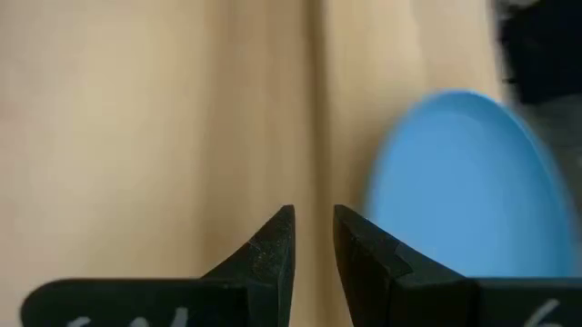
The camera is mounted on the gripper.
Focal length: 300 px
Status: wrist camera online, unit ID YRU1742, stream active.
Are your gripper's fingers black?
Yes, they are black

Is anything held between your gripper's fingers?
No, the fingers are open with nothing held between them.

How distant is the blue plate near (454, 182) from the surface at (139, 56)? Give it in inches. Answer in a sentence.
The Euclidean distance from the surface at (139, 56) to the blue plate near (454, 182) measures 8.9 inches.

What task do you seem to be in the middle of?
Possibly reaching toward a blue object

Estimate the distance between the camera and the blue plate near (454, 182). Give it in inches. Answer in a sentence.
From where the picture was taken, the blue plate near (454, 182) is about 8.1 inches away.

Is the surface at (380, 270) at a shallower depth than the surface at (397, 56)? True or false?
True.

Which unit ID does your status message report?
The status message reports unit ID YRU1742.

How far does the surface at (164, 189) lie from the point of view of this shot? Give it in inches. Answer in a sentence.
The z-distance from the camera to the surface at (164, 189) is 7.0 inches.

